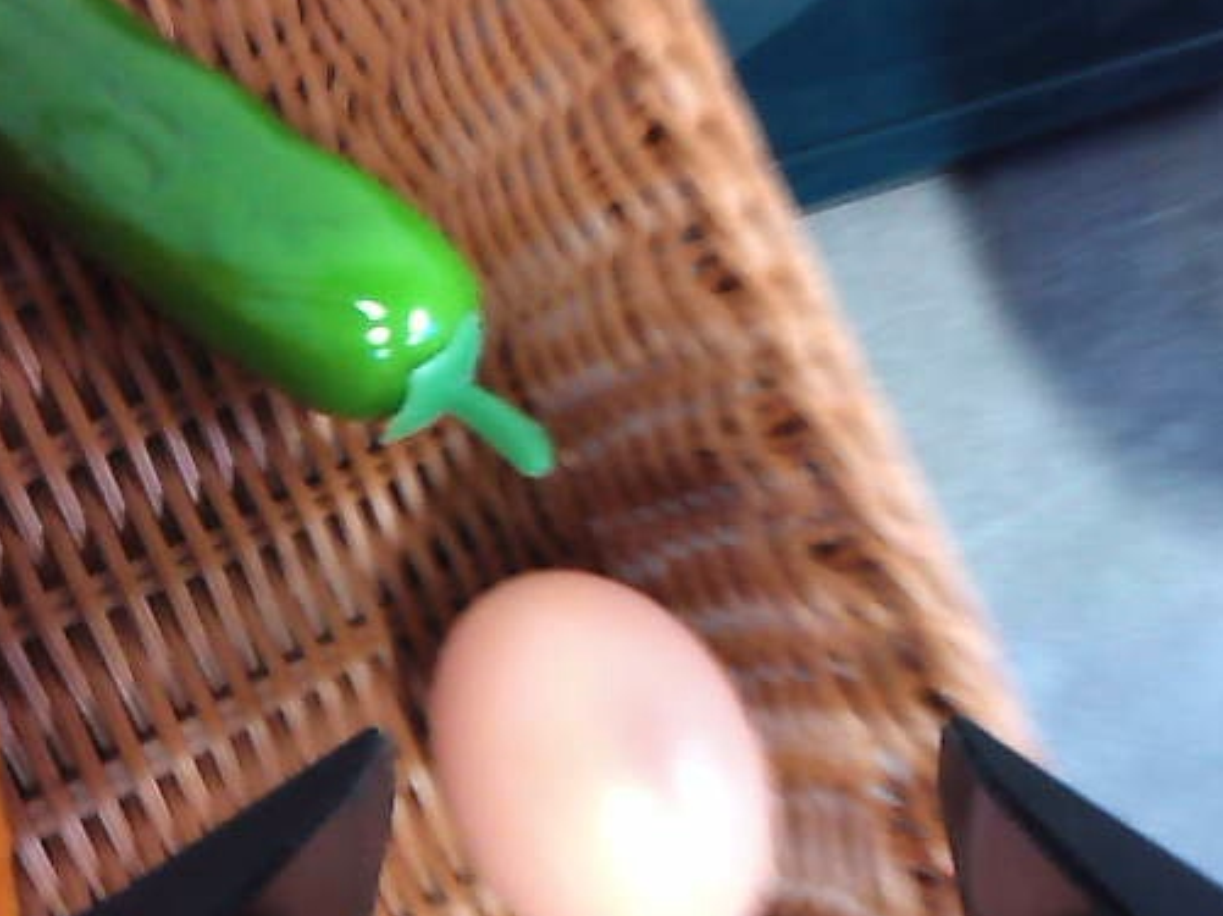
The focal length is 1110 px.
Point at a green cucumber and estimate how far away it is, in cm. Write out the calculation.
Pixel: (167, 157)
Edge pixels: (139, 289), (265, 108)
Span in the image = √((265 - 139)² + (289 - 108)²) = 221 px
Physical span ≈ 2.9 cm
Distance from the camera = focal length × physical span / span in the image = 1110 × 2.9 / 221 = 14.6 cm
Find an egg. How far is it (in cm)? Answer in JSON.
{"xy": [606, 765], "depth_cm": 14.8}
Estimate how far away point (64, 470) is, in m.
0.158
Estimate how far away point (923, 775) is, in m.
0.159
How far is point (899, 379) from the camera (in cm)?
23.5
